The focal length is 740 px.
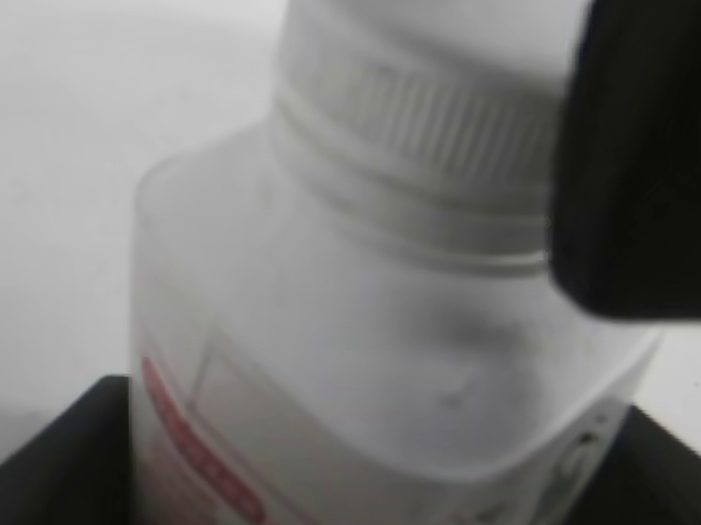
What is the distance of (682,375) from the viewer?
23.4 centimetres

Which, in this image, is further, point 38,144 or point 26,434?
point 38,144

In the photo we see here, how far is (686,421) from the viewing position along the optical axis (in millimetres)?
219

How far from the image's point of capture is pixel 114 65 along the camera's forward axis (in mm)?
295

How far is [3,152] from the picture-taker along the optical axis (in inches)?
9.31

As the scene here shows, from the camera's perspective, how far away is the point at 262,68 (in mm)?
325

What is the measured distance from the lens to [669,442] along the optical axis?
98mm

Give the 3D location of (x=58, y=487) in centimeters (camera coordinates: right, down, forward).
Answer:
(-3.5, 2.7, 9.0)

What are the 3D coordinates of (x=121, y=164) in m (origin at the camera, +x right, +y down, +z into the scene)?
(-0.077, -0.033, 0.246)

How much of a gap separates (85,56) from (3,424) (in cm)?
17.9

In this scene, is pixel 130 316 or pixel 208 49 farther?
pixel 208 49

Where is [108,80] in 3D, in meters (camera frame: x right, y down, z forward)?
(-0.095, -0.071, 0.285)

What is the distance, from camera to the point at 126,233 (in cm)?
22.0

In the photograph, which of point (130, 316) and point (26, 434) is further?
point (130, 316)

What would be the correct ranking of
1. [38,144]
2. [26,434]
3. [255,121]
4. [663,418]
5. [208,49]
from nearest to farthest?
[26,434] < [663,418] < [38,144] < [255,121] < [208,49]

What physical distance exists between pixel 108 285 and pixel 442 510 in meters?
0.14

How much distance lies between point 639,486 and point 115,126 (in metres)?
0.22

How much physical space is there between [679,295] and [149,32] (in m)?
0.30

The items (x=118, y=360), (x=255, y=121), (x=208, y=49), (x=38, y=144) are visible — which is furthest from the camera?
(x=208, y=49)

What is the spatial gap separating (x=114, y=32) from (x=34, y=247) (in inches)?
5.82

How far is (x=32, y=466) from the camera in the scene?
0.300 feet

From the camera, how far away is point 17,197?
221 mm

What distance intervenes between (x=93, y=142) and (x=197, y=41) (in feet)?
0.33
